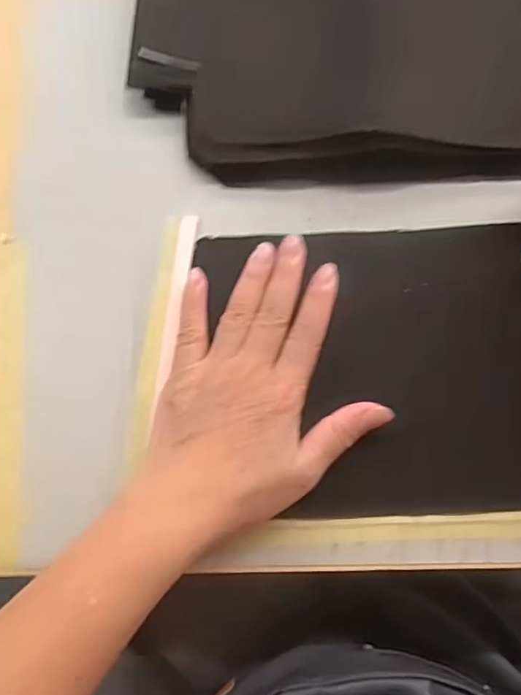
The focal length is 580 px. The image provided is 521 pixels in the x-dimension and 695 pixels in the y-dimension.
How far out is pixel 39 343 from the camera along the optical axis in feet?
1.156

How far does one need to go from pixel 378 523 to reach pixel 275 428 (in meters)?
0.086

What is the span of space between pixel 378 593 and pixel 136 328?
0.277 metres

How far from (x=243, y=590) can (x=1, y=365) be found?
0.785 feet

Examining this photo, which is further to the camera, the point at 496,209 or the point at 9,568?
the point at 496,209

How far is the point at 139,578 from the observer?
0.874 ft

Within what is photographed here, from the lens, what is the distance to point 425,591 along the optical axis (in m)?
0.430

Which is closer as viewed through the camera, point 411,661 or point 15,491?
point 15,491

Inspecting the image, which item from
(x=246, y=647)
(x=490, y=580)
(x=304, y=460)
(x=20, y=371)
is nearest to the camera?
(x=304, y=460)

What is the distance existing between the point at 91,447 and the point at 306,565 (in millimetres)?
145

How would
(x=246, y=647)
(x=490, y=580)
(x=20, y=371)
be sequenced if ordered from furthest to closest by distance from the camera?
1. (x=490, y=580)
2. (x=246, y=647)
3. (x=20, y=371)

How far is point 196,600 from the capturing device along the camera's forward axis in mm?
409

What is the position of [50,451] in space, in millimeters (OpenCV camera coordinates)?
(-125, 63, 336)

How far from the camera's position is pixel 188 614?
40.3 centimetres

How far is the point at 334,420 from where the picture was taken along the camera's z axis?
1.056 ft

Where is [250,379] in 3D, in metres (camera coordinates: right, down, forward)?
(-0.006, 0.020, 0.322)

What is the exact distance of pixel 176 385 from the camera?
327 millimetres

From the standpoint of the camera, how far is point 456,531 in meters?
0.321

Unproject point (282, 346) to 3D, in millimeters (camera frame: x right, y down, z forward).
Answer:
(13, 1, 339)

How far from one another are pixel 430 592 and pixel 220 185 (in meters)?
0.337

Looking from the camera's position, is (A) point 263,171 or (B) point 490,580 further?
(B) point 490,580

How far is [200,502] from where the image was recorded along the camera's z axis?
0.930 feet

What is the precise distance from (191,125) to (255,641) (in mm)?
361
